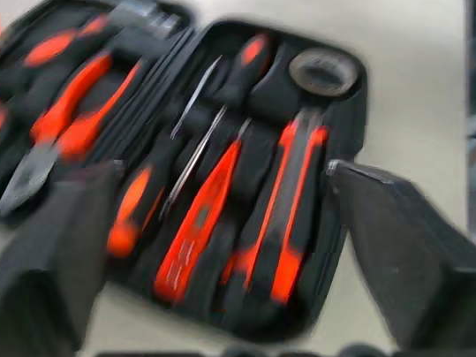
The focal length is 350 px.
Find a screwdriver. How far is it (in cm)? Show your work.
Location: (190, 242)
Edge pixels: (192, 202), (219, 214)
Size in pixels = sqrt((219 - 192)**2 + (214 - 202)**2) = 30 px
Actual size ~ 1.7 cm
Depth = focal length * actual size / size in pixels = 350 * 1.7 / 30 = 19.8 cm
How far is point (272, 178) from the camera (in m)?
0.222
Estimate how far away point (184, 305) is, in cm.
17.8
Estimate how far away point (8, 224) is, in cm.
19.6
